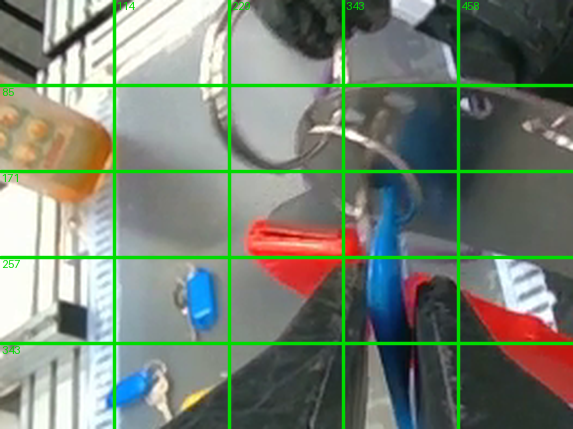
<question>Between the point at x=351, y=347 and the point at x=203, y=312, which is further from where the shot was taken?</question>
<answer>the point at x=203, y=312</answer>
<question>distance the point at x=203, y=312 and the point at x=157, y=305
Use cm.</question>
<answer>5.9 cm</answer>
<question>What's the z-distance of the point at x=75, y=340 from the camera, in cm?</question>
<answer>79.6 cm</answer>
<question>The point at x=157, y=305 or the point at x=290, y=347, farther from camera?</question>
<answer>the point at x=157, y=305</answer>
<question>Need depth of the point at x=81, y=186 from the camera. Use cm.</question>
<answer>84.3 cm</answer>
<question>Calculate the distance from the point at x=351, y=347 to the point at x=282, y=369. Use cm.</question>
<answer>1.9 cm</answer>
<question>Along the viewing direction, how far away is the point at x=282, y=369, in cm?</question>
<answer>10.3 cm</answer>
